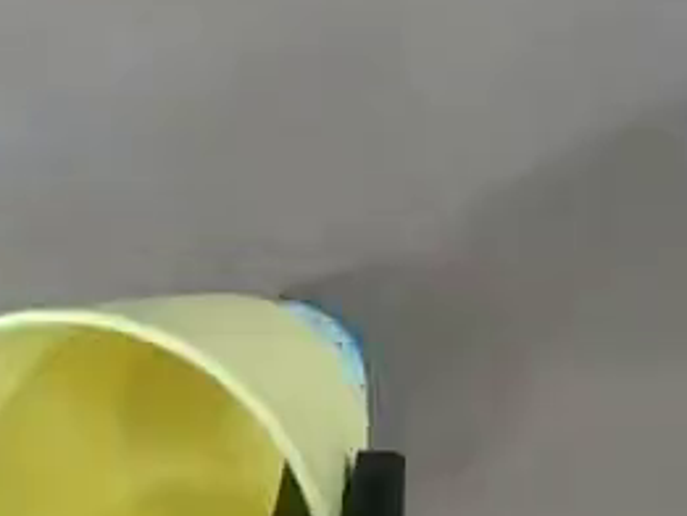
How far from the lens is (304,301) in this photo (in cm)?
34.6

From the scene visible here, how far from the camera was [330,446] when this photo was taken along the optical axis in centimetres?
15.3

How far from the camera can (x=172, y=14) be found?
0.336 m

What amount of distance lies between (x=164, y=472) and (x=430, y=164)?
154 millimetres

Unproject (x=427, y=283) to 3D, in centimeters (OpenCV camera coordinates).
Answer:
(2.8, 0.8, 33.9)

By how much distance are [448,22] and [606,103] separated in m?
0.057

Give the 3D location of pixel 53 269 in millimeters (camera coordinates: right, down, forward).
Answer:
(-98, 3, 358)

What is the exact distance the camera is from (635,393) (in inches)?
13.19

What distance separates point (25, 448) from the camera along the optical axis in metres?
0.190

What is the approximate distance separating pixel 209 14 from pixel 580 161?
0.431 ft

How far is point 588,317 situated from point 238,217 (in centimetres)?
12.0

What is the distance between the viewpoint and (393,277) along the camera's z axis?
13.40 inches

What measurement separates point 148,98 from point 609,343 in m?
0.173

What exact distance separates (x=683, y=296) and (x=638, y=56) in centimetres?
7.9

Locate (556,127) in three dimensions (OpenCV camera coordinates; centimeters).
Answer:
(6.9, -4.2, 32.4)

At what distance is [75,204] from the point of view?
1.157ft

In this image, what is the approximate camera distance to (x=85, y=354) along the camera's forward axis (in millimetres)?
199

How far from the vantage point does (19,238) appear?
0.358 metres
